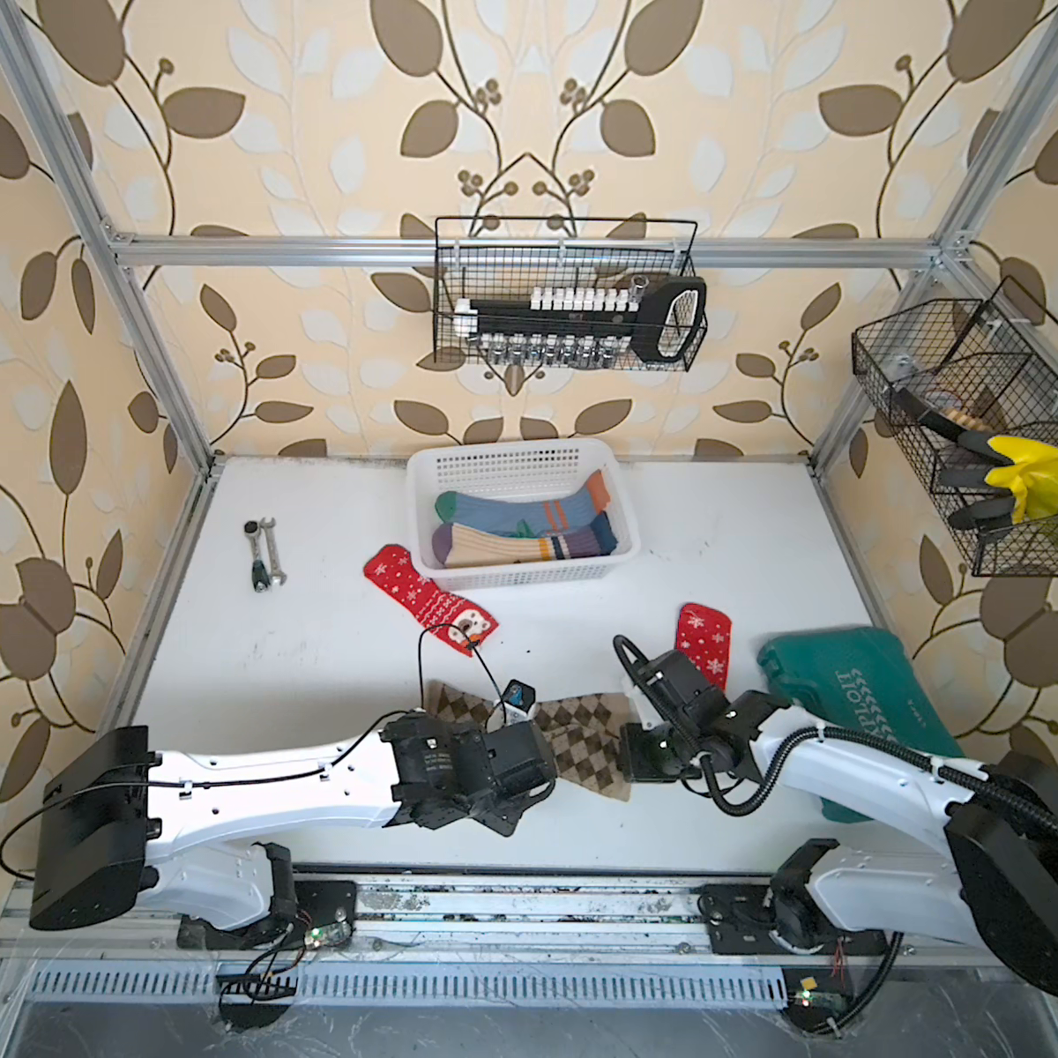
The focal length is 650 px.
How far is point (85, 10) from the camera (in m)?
0.746
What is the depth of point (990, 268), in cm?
87.7
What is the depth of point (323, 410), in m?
1.184
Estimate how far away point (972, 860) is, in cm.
43.1
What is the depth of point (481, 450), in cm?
111.4
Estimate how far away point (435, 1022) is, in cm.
69.0
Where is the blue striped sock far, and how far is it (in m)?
(592, 496), 1.101 m
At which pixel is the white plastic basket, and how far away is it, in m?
(480, 514), 1.125 m
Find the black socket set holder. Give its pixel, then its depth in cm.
(666, 316), 85.2 cm
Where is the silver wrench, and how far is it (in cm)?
(267, 525), 113.1 cm
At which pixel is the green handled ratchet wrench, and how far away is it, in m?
(262, 579), 1.046 m
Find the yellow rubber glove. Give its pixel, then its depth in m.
(1048, 481), 0.698 m
